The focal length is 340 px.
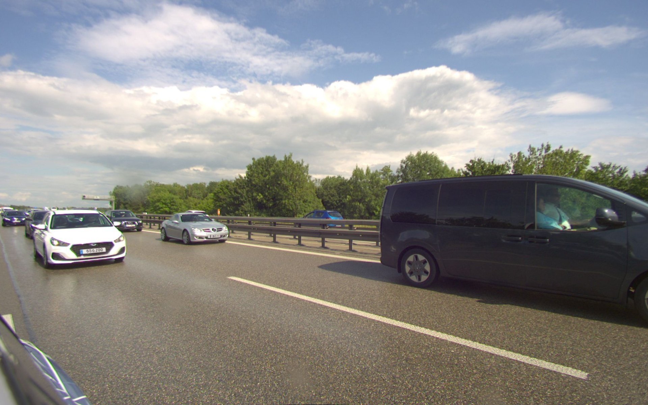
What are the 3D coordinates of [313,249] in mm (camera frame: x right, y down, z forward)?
(-210, 1679, 12013)

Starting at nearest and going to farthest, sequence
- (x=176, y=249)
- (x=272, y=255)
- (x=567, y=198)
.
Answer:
(x=567, y=198)
(x=272, y=255)
(x=176, y=249)

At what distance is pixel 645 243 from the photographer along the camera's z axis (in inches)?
160

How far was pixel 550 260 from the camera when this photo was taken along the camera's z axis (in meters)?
4.69

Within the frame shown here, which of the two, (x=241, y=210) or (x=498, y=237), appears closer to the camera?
(x=498, y=237)

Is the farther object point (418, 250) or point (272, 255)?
point (272, 255)

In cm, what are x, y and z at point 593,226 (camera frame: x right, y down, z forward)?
(358, 32, 439)

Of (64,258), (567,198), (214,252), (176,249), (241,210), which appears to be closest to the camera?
(567,198)

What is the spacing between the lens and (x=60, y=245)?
8602 mm

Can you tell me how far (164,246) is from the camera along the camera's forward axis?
44.1ft

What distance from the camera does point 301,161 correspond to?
2172 inches

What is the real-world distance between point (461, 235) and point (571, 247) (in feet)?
4.82

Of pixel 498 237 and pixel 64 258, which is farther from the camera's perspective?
pixel 64 258

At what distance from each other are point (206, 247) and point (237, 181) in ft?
172

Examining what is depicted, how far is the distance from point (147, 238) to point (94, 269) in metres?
10.0

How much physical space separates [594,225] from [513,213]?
3.53 ft

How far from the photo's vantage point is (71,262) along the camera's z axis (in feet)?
28.7

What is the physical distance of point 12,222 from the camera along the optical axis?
1228 inches

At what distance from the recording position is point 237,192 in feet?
201

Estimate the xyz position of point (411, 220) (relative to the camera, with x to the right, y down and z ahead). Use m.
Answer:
(1.74, 0.36, 6.32)

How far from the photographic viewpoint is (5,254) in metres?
11.4

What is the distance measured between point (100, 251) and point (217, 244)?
17.0 ft

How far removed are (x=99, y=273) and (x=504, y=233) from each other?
862cm
